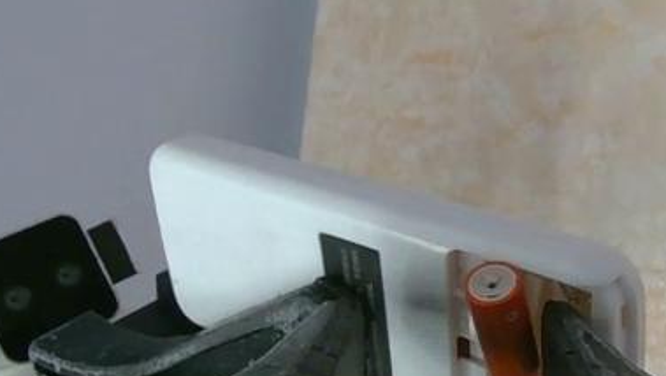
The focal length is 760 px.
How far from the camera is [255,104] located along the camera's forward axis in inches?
29.18

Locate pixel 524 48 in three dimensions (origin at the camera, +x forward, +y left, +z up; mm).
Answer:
(520, -134, 98)

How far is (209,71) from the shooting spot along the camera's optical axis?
0.709m

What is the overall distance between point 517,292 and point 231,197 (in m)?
0.079

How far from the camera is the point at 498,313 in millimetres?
128

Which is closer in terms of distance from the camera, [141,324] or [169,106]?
[141,324]

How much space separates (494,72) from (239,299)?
1.270 ft

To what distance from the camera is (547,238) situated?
134mm

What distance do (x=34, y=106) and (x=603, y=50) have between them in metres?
0.422

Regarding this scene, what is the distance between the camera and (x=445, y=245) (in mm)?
141

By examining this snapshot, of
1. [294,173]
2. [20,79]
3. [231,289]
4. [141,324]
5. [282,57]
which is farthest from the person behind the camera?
[282,57]

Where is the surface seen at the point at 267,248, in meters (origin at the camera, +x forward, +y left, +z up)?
(0.180, 0.014, -0.014)

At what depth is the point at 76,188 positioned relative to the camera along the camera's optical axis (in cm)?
64.7

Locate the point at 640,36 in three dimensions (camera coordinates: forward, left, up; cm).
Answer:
(45.1, -19.1, 9.5)

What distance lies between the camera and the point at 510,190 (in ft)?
1.712

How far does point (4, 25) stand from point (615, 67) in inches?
17.23

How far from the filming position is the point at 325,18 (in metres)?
0.687

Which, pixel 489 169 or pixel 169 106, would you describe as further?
pixel 169 106

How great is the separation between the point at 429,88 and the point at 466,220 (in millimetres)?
455

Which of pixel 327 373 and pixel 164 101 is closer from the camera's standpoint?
pixel 327 373

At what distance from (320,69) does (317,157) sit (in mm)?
78

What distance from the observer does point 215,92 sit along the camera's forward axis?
0.715 m

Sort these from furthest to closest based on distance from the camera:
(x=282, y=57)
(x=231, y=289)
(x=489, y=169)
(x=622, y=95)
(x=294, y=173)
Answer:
(x=282, y=57), (x=489, y=169), (x=622, y=95), (x=231, y=289), (x=294, y=173)
